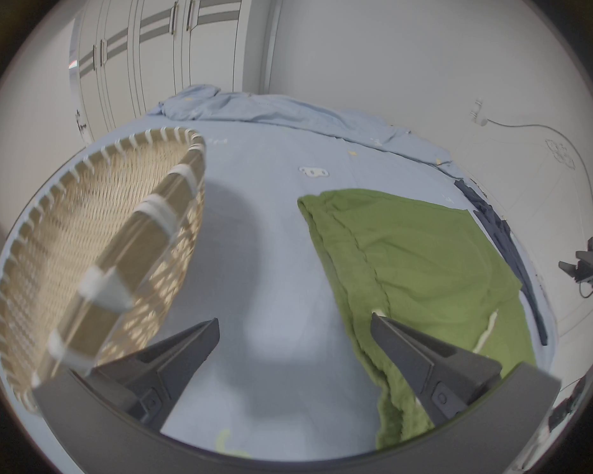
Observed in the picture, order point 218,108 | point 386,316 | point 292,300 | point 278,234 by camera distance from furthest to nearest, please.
point 218,108 → point 278,234 → point 292,300 → point 386,316

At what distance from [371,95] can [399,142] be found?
1.075 m

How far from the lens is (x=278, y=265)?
5.77 inches

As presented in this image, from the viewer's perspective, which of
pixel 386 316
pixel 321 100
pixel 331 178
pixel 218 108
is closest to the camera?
pixel 386 316

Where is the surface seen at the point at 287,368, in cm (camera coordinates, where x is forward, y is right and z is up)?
(9.5, -0.6, -9.1)

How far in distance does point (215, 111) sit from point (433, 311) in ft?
2.214

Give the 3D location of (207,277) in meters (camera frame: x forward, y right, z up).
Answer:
(0.126, -0.075, -0.034)

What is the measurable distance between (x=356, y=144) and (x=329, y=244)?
0.461 m

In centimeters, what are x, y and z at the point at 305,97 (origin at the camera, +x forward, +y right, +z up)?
(113.5, 8.0, 117.6)

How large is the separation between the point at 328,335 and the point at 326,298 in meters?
0.031

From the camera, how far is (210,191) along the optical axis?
7.72 inches

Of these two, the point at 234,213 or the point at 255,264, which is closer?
the point at 255,264

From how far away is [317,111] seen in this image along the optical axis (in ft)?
1.574

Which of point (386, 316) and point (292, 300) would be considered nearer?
point (386, 316)

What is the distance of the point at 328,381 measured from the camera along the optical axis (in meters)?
0.092

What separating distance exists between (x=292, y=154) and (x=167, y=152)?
22.3cm

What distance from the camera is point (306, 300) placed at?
5.14 inches

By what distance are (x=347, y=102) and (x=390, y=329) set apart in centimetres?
166.5

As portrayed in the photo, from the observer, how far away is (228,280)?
128mm

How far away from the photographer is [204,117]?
0.409 m

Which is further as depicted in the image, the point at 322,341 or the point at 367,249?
the point at 367,249

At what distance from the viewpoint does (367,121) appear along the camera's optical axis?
1.771 ft

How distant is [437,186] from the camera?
1.336ft
